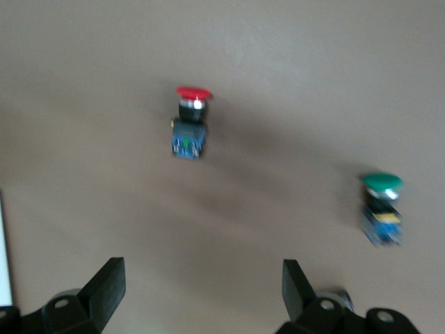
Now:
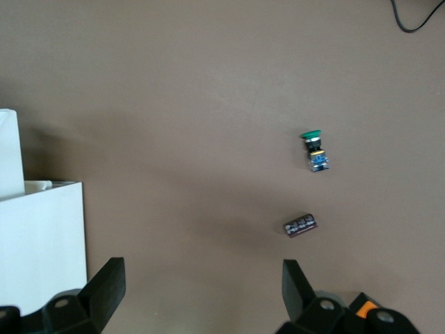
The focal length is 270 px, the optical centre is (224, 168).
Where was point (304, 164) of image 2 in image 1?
[356, 221]
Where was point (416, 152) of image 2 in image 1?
out of view
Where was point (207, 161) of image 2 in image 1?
[198, 191]
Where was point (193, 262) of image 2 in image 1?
[161, 319]
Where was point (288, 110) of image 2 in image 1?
[350, 130]
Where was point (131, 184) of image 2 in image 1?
[74, 204]
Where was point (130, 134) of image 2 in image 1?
[74, 127]
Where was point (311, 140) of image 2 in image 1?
[380, 194]
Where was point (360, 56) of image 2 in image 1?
out of view
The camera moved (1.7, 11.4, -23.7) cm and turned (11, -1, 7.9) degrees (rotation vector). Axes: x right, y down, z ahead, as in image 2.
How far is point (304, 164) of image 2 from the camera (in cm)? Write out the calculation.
Match in image 1: (356, 221)
Lens distortion: small
Corrected for the turn = (356, 221) rotated by (-11, 1, -7.9) degrees = (379, 258)
Parallax in y = 258 - 164 = 94 px
Pixels from centre = 258 - 168 = 90 px
Depth = (focal length × move down - pixels from centre × move ahead) / parallax = (270 × 11.4 - 90 × (-23.7)) / 94 = (3078 - (-2133)) / 94 = 5211 / 94 = 55.4 cm
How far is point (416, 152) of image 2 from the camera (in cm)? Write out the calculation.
Match in image 1: out of view, so can't triangulate
Estimated depth ≈ 53.1 cm
